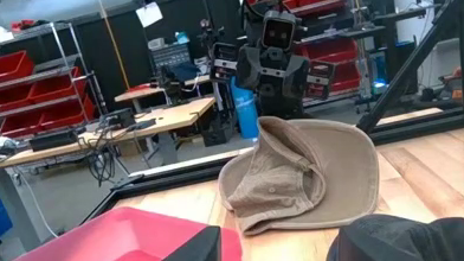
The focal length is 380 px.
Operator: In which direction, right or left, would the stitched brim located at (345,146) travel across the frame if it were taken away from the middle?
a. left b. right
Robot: b.
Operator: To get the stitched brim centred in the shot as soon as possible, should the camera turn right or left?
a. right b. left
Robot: a.
